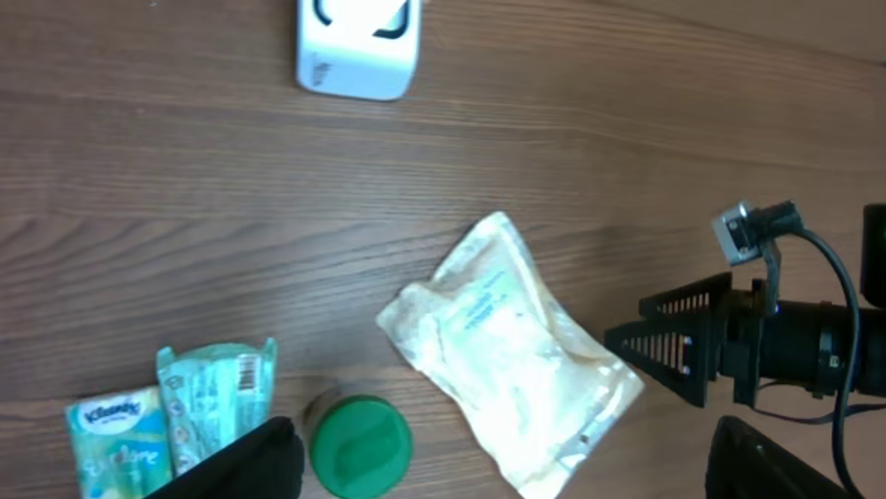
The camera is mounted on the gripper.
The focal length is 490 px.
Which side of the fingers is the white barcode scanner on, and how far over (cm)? left by 9.4
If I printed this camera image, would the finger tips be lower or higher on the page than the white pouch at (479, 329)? lower
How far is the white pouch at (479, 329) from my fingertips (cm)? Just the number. 32.1
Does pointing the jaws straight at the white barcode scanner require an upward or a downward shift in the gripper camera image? up
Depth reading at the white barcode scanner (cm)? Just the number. 36.6
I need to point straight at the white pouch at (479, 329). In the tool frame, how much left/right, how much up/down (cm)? left by 0.4, down by 15.4
